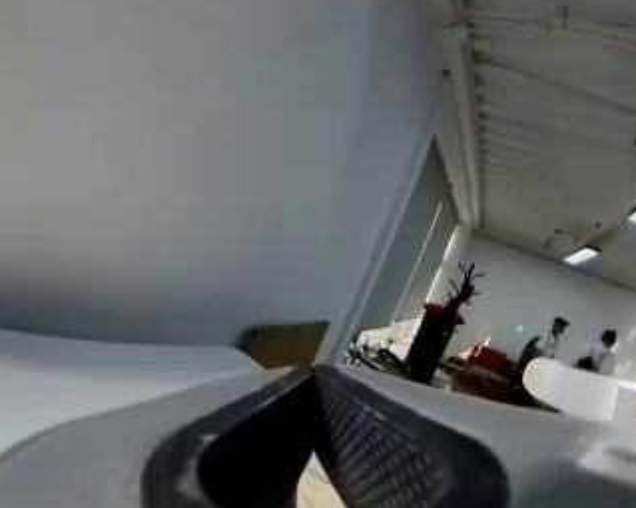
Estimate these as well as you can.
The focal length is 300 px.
the wall @ (x=116, y=76) distance from viewpoint: 0.422 metres.
far object the point at (x=355, y=120) vs the point at (x=575, y=343): The point at (x=575, y=343).
the point at (x=196, y=140) distance from lens: 0.606 metres.
the wall @ (x=116, y=76) / the point at (x=355, y=120) distance: 0.868 metres.
the point at (x=319, y=194) range from camera: 1.074 metres.
camera-to-point at (x=399, y=321) distance: 3.857 metres.
